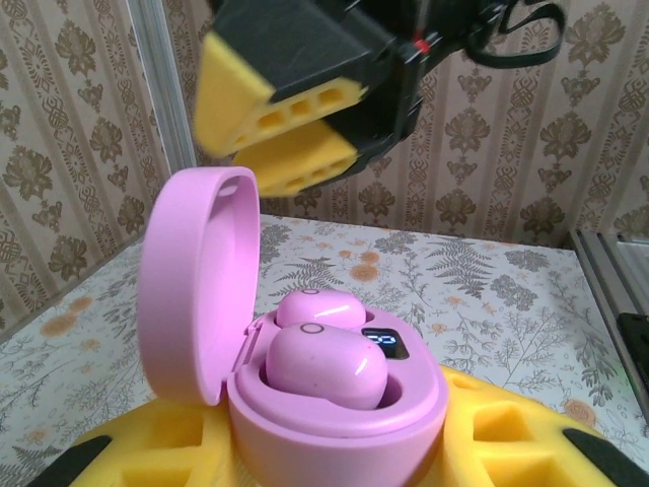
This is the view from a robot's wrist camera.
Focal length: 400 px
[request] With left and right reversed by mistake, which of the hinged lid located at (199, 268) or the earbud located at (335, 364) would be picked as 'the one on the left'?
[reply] the earbud
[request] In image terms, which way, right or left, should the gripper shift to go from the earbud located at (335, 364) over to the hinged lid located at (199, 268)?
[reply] left
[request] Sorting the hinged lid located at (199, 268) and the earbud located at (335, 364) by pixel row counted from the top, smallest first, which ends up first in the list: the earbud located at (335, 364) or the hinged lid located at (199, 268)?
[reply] the hinged lid
